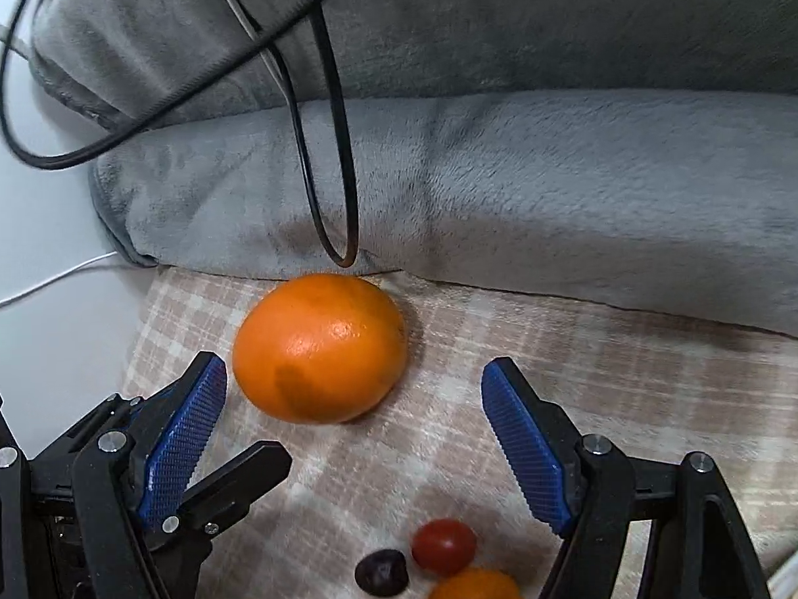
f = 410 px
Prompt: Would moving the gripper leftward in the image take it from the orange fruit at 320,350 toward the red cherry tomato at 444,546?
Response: no

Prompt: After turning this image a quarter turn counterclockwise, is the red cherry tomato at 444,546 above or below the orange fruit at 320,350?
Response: above

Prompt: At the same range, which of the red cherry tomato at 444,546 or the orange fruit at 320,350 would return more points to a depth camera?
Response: the orange fruit

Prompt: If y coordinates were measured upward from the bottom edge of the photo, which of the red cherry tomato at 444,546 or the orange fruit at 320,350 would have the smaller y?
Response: the red cherry tomato

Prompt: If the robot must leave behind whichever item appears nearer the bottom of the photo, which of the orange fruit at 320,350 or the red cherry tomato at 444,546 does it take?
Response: the orange fruit

